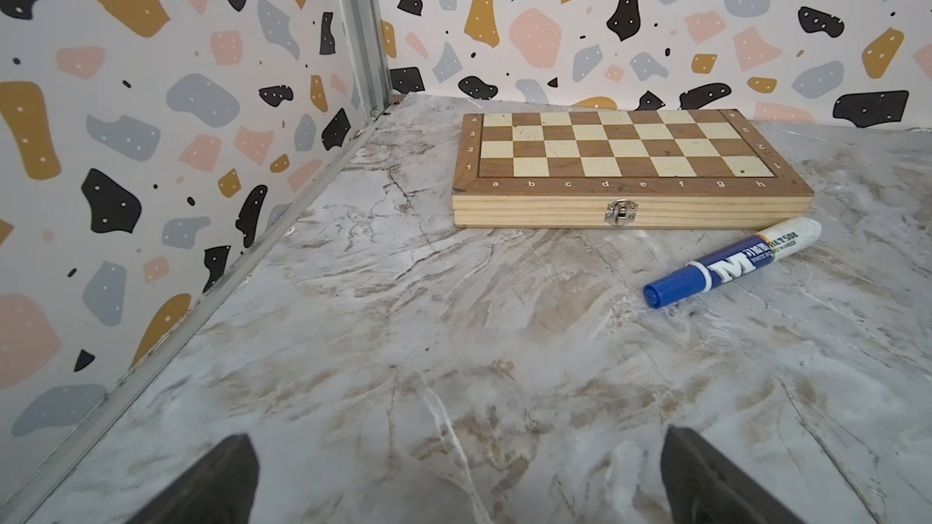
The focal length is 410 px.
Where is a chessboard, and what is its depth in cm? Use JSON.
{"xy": [666, 168], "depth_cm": 29.5}
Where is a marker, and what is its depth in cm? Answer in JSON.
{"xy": [776, 242], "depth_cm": 25.0}
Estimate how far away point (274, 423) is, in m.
0.205
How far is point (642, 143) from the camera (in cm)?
32.1
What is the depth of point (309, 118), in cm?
43.4
